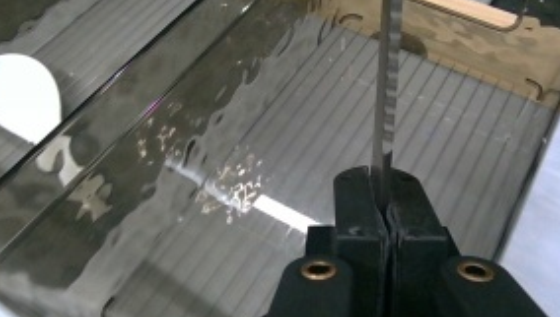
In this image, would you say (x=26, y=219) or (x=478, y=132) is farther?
(x=478, y=132)

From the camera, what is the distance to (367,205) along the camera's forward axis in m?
0.089

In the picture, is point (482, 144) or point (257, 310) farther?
point (482, 144)

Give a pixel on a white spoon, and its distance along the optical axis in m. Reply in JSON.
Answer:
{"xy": [18, 97], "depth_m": 0.284}

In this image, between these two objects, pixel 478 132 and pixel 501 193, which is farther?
pixel 478 132

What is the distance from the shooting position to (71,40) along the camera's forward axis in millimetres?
331

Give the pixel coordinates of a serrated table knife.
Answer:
(387, 81)

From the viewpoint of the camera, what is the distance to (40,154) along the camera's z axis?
7.32 inches

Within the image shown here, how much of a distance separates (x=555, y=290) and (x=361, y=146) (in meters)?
0.127

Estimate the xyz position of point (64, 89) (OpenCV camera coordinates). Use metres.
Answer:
(-0.144, -0.046, 0.306)

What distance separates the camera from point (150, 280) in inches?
9.02

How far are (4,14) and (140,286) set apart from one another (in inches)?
8.42

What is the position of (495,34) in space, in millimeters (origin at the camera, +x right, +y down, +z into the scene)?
(134, -77, 253)

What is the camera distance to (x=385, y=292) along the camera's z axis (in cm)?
8.0

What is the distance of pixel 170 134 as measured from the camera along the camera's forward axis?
0.702 feet

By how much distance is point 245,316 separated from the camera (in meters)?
0.213

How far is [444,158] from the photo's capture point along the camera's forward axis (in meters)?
0.244

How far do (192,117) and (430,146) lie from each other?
138mm

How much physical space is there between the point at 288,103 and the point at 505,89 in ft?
0.460
